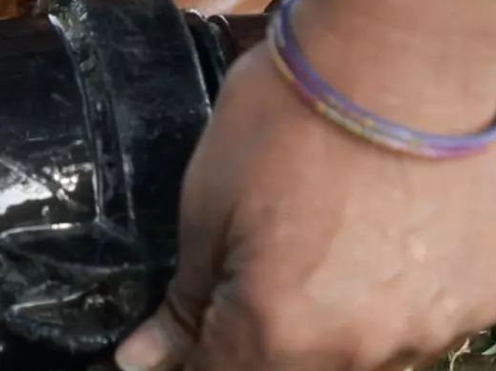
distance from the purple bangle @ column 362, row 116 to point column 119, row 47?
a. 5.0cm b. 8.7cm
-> b
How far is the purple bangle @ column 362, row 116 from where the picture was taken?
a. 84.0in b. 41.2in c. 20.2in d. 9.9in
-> c
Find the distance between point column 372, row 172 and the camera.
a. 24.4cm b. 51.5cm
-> b
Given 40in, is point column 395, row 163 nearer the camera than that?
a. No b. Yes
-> b
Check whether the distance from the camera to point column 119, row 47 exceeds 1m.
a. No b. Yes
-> a
